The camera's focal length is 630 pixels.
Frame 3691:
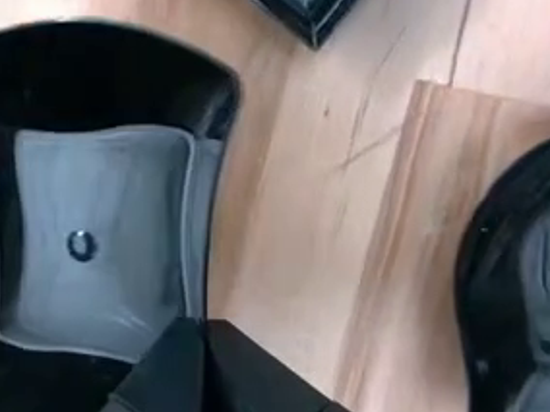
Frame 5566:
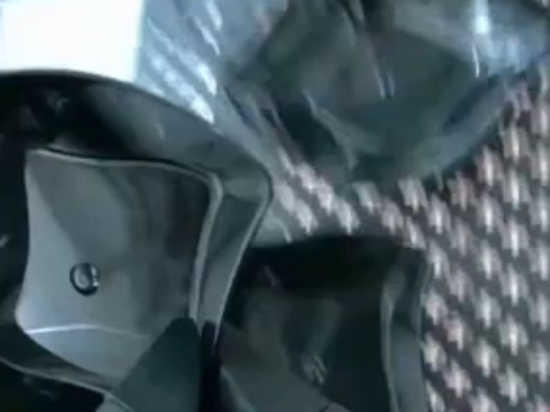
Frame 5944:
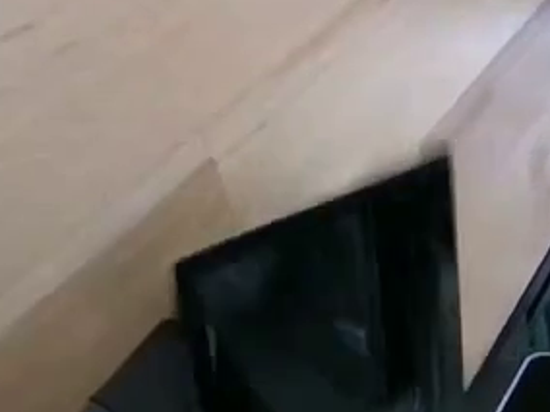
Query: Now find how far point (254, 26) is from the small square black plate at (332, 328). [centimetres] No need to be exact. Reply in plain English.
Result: The small square black plate at (332, 328) and point (254, 26) sit about 7 cm from each other.
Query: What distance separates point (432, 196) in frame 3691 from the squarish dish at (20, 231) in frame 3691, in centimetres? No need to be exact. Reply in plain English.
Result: The 3D distance between point (432, 196) in frame 3691 and the squarish dish at (20, 231) in frame 3691 comes to 11 cm.
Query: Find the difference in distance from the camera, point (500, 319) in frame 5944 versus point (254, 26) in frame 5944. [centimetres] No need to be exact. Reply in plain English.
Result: The depth gap between point (254, 26) in frame 5944 and the farther point (500, 319) in frame 5944 is 12 cm.
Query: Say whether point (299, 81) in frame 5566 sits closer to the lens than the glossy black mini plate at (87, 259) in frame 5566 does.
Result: No.
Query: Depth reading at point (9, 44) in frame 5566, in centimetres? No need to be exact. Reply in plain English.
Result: Point (9, 44) in frame 5566 appears at a camera distance of 178 cm.
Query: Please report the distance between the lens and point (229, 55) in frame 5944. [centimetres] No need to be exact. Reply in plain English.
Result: Point (229, 55) in frame 5944 is at a depth of 11 cm.
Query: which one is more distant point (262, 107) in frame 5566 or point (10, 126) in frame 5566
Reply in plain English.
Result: Between point (262, 107) in frame 5566 and point (10, 126) in frame 5566, the more distant from the lens is point (262, 107) in frame 5566.
